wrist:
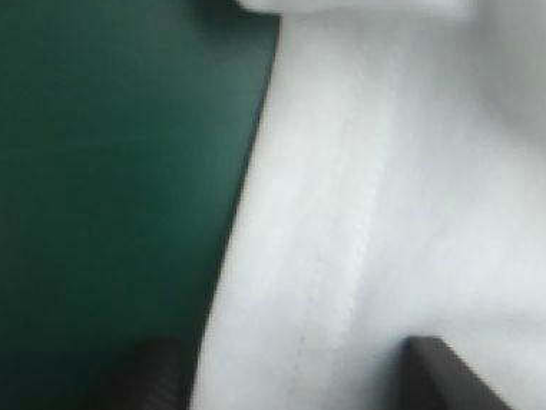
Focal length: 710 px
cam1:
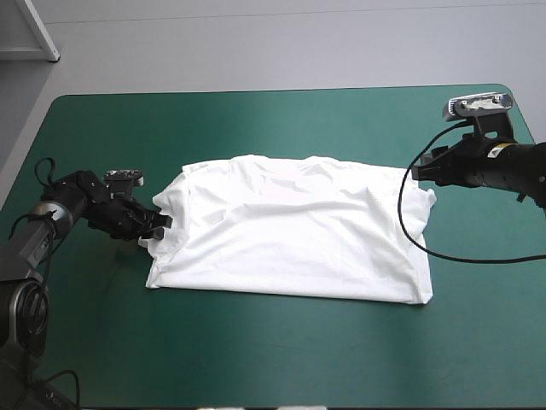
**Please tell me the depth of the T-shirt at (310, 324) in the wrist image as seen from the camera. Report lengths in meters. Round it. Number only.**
0.12

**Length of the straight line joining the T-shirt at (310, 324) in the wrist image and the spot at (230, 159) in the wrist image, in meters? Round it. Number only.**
0.03

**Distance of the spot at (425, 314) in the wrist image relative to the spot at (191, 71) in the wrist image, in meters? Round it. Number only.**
0.06

